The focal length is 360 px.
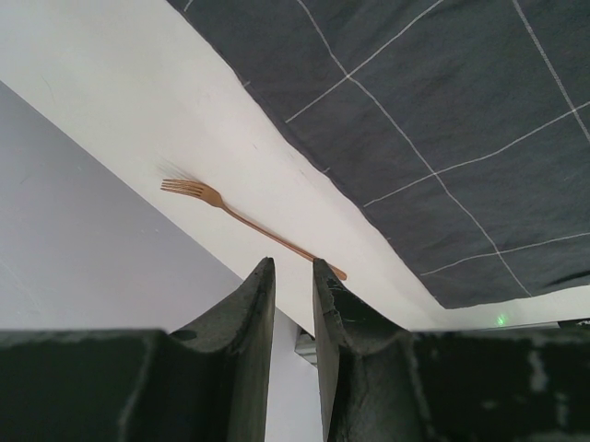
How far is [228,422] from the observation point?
0.200 ft

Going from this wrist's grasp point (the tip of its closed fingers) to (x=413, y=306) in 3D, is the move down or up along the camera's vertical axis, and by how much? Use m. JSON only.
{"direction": "down", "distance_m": 0.074}

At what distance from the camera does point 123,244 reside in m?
0.447

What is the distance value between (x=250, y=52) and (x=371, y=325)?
213mm

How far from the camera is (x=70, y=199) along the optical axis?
16.49 inches

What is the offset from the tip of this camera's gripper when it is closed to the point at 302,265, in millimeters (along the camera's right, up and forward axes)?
(8, -31, 256)

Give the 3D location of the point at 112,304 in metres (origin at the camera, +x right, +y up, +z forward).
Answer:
(-0.218, -0.097, 0.417)

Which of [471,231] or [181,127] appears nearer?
[471,231]

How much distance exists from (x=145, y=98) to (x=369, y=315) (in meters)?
0.291

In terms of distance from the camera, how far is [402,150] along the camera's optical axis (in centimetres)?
25.0

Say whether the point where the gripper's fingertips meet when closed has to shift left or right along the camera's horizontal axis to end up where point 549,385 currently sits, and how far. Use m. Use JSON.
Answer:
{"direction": "right", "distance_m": 0.024}

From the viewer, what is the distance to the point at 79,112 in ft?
1.124

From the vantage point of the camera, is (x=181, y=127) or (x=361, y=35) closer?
(x=361, y=35)

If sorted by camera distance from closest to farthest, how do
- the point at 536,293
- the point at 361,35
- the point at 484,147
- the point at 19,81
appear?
the point at 361,35 → the point at 484,147 → the point at 536,293 → the point at 19,81

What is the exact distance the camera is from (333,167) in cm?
28.2

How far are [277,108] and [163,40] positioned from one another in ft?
0.315

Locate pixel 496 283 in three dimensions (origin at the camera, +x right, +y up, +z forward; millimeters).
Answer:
(178, -55, 319)

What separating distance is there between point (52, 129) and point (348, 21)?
0.393 metres

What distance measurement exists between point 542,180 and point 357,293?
8.97 inches

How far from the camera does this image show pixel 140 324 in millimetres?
433

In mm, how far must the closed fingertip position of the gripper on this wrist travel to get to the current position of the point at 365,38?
141

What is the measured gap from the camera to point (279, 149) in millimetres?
295

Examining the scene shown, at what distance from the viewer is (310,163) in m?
0.288

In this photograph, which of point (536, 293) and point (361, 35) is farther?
point (536, 293)

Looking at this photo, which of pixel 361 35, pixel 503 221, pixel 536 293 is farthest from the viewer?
pixel 536 293

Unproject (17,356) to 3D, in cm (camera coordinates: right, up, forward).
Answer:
(-2.6, -1.3, 3.3)

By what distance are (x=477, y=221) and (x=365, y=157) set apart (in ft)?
0.334
